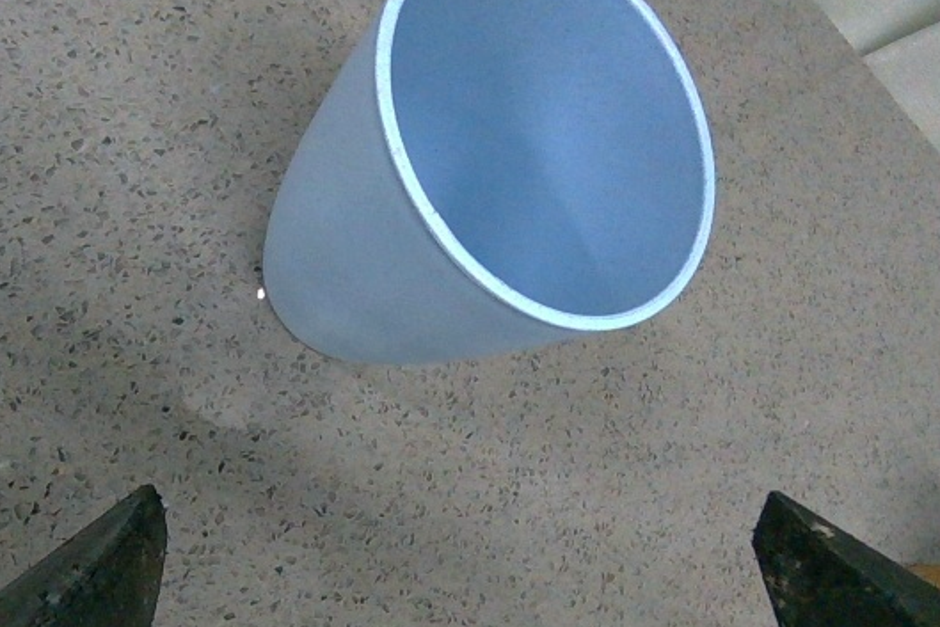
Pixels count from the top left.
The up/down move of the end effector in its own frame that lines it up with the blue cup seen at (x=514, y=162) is 25 mm up.
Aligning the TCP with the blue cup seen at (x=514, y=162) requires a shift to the right.
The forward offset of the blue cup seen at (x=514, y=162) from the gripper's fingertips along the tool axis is 111 mm.
